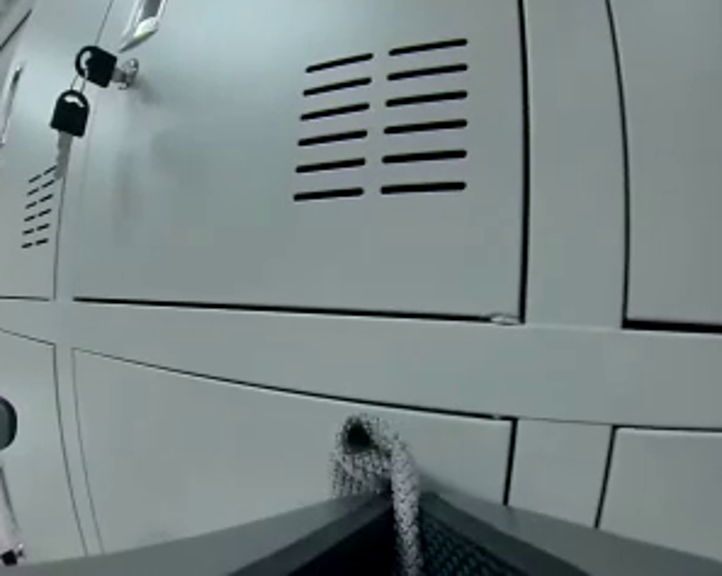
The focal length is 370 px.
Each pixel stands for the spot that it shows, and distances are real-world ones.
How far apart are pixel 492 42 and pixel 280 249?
11.3 cm

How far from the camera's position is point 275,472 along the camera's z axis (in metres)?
0.143

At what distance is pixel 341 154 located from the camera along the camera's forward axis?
0.452ft

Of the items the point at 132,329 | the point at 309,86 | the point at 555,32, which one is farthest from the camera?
the point at 132,329

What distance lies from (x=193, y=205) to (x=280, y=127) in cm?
5.6

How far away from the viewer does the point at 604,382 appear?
0.317 feet

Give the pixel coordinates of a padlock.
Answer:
(69,115)

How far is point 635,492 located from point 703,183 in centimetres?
10.5

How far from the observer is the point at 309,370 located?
0.454ft

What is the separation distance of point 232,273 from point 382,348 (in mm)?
74

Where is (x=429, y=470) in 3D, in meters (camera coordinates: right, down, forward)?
(0.022, 0.064, 0.117)

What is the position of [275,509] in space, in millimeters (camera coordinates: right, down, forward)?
(-39, 94, 143)

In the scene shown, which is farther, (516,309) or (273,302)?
(273,302)

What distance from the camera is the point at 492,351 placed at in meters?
0.112

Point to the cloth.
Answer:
[365,467]

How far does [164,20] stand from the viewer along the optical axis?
0.646 feet

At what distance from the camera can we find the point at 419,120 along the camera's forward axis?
0.126m

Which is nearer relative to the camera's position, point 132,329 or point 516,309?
point 516,309

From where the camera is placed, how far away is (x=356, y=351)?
0.430 ft
